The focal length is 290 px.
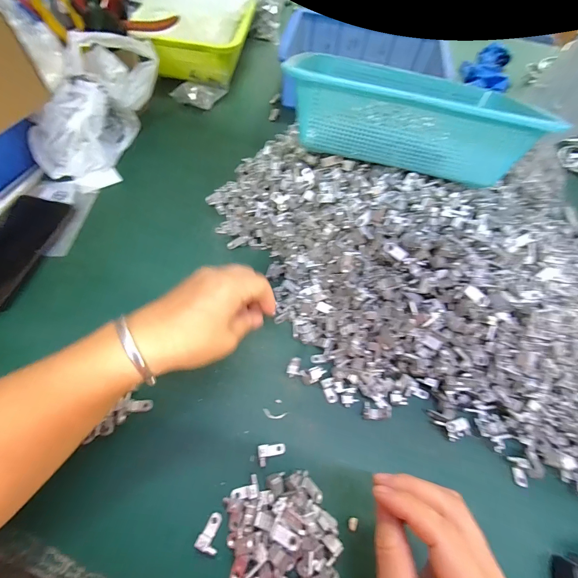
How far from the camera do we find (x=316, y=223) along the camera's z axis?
33.7 cm

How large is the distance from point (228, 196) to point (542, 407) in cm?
44.3

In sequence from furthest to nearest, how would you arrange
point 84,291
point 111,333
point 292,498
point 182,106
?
1. point 182,106
2. point 84,291
3. point 292,498
4. point 111,333

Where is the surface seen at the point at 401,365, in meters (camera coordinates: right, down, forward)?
(0.121, 0.082, 0.311)

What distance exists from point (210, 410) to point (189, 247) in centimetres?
20.6

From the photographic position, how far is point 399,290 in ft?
0.972

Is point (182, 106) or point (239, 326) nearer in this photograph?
point (239, 326)

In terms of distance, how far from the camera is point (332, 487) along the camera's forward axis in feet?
0.874

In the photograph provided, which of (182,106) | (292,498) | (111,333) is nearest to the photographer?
(111,333)

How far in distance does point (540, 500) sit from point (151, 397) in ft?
1.244

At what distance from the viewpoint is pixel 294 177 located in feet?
1.158

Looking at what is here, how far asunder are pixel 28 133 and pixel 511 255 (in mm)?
606

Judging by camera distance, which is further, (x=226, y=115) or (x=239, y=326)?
(x=226, y=115)

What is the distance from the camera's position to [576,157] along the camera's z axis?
528 mm

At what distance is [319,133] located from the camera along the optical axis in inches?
12.24

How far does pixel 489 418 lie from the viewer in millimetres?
294

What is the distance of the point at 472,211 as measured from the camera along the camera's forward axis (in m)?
0.321

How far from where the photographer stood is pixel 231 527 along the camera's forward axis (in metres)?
0.240

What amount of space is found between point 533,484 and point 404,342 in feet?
0.563

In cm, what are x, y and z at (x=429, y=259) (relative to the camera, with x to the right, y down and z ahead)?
(13.9, -2.9, 28.8)

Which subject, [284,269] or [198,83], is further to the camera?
[198,83]

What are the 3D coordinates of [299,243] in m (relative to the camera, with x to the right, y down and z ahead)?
(0.013, -0.056, 0.353)

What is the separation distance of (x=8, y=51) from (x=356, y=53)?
582mm
